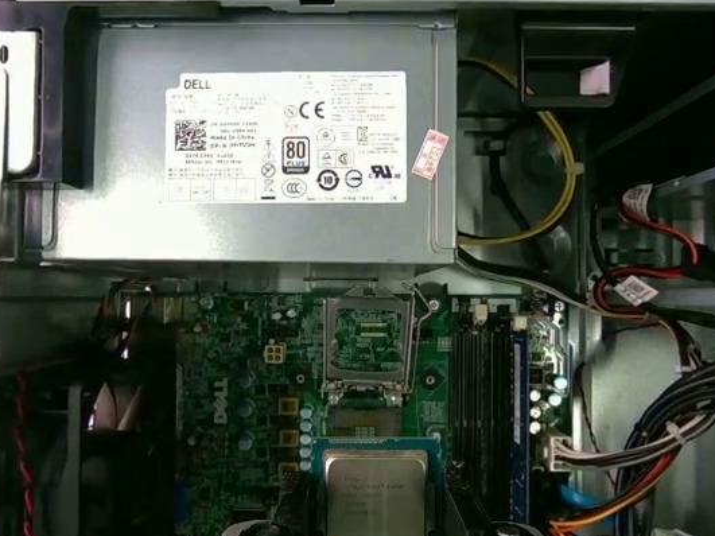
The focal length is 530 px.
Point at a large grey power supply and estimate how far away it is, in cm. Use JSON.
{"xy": [260, 138], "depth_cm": 17.1}
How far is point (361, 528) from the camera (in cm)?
14.9
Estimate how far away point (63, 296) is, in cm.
21.0
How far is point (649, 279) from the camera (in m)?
0.271
